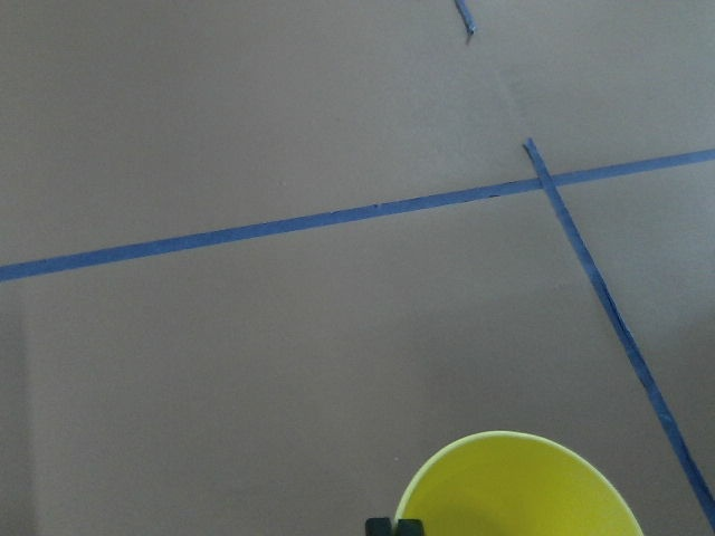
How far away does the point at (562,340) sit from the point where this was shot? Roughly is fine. That's 13 in.
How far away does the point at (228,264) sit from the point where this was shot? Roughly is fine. That's 13 in.
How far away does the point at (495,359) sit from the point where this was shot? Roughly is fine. That's 13 in.
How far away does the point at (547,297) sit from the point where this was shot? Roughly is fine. That's 14 in.
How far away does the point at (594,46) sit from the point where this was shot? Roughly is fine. That's 19 in.
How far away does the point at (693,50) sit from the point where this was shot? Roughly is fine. That's 19 in.
